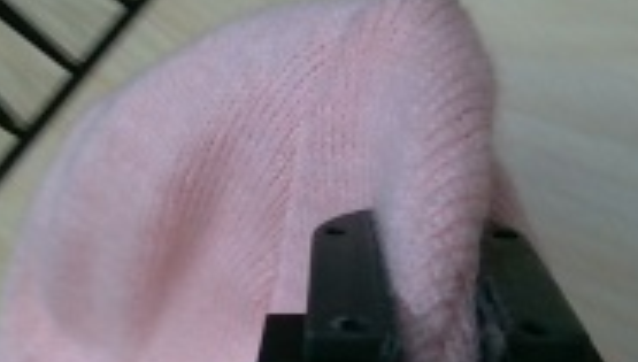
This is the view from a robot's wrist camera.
range delta the spot at pixel (525, 49) minus the spot at pixel (494, 315)	11.3 cm.
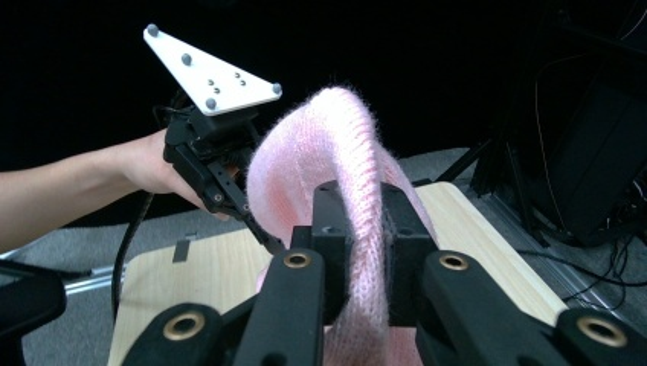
range delta the spot at pixel (84, 284) minus the spot at pixel (222, 281)	75.4 cm.
